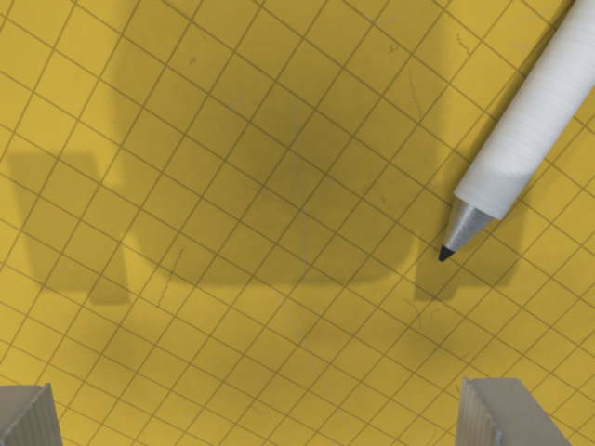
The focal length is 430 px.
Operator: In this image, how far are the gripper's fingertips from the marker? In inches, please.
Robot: Something like 3.5 inches.
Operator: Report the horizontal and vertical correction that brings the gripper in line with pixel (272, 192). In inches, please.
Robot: Move the gripper 0.1 inches to the right and 1.5 inches up.
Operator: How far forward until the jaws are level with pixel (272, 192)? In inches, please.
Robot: 1.8 inches from the fingertips.
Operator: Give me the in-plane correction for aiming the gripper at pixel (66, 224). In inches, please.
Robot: Needs 2.2 inches to the left and 1.1 inches up to point at pixel (66, 224).
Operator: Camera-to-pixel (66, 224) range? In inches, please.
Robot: 4.8 inches from the camera.
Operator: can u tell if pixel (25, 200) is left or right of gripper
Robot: From what I can see, left.
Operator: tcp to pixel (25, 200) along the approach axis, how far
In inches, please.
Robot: About 1.8 inches.
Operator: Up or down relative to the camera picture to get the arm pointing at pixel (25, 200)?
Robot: Up, in the image.
